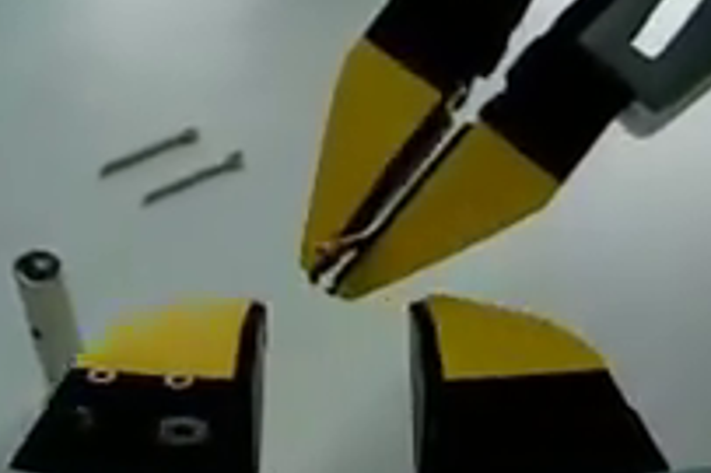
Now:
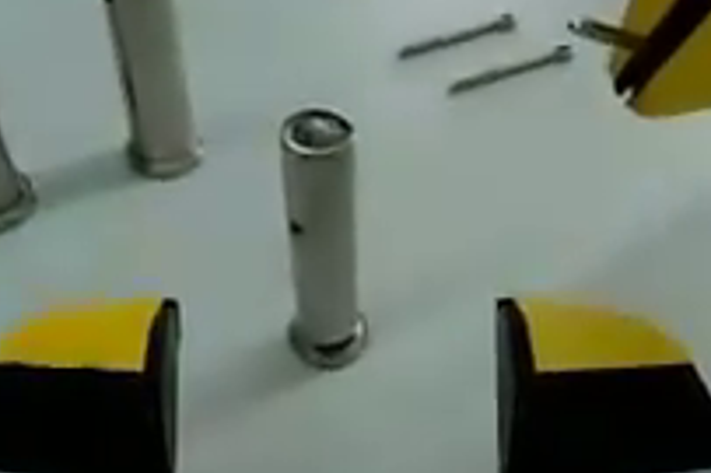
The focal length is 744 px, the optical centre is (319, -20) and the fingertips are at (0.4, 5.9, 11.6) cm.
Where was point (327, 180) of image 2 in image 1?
[50, 302]
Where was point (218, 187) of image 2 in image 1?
out of view
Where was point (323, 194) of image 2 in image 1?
[49, 312]
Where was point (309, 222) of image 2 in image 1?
[44, 329]
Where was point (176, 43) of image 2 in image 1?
out of view
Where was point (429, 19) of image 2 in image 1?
[127, 132]
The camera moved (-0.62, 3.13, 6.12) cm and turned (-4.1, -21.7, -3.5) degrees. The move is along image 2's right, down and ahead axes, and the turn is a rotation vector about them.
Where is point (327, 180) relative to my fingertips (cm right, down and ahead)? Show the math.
In image 1: (50, 302)
Lens distortion: too large to triangulate
Depth by eye ≈ 13.1 cm
Right of the camera = (x - centre x) · depth / focal length = (327 - 319) · 13.1 / 744 = 0.1 cm
Down from the camera = (y - centre y) · depth / focal length = (180 - (-20)) · 13.1 / 744 = 3.5 cm
From the fingertips = (right, down, depth) - fingertips = (0.1, 3.5, 13.1) - (0.4, 5.9, 11.6) = (-0.3, -2.4, 1.5) cm
If I closed now, would that point be between the fingertips? no
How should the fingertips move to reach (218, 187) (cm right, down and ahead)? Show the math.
In image 1: out of view, so can't triangulate
Depth by eye ≈ 20.8 cm
Right of the camera ≈ -2.9 cm
Down from the camera ≈ 6.0 cm
From the fingertips = (right, down, depth) - fingertips = (-2.9, 6.0, 20.8) - (0.4, 5.9, 11.6) = (-3.3, 0.1, 9.2) cm
If I closed now, would that point be between the fingertips? no
